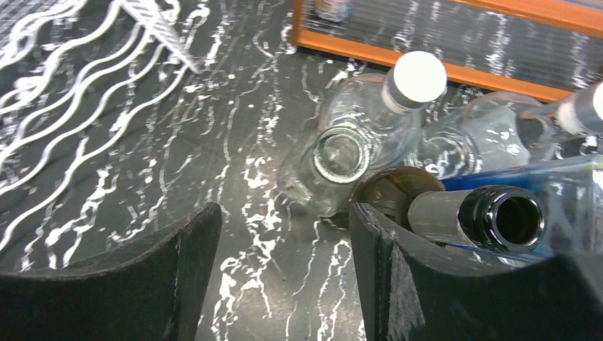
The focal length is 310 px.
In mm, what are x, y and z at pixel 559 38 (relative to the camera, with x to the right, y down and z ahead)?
(389, -206, 462)

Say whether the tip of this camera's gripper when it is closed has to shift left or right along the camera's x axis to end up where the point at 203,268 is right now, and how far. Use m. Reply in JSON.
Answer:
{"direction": "left", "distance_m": 0.032}

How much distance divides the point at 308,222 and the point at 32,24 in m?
0.446

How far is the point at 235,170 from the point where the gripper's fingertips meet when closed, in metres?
0.266

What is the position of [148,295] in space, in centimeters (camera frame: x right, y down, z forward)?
(-3.9, 3.1, 7.8)

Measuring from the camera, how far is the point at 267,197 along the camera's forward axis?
40.2 centimetres

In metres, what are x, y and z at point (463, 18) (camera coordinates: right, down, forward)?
(0.240, -0.232, 0.454)

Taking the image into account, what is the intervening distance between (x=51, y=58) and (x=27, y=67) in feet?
0.101

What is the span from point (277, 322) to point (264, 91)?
0.301 meters

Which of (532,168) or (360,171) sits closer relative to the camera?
(360,171)

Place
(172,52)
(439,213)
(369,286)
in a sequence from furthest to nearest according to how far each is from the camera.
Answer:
(172,52) → (439,213) → (369,286)

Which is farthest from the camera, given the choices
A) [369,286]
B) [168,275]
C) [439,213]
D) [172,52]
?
[172,52]

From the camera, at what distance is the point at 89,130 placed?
1.288 feet

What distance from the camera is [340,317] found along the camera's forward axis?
39.3cm

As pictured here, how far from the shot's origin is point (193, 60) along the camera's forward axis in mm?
414

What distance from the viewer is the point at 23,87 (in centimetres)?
39.1

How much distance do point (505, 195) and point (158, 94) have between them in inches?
16.03

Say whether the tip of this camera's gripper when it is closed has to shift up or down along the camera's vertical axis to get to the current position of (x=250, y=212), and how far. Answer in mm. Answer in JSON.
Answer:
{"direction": "down", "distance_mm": 33}

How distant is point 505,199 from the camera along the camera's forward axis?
0.400ft

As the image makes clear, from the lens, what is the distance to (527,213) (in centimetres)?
12.2

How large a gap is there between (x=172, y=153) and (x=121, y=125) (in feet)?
0.241

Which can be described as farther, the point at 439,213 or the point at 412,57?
the point at 412,57

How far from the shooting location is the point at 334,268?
0.399 metres

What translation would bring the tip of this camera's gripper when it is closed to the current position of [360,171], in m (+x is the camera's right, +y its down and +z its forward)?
(0.037, -0.019, 0.006)

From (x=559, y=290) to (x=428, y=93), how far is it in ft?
0.551

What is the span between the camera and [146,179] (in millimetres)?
392

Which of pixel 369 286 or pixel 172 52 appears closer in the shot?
pixel 369 286
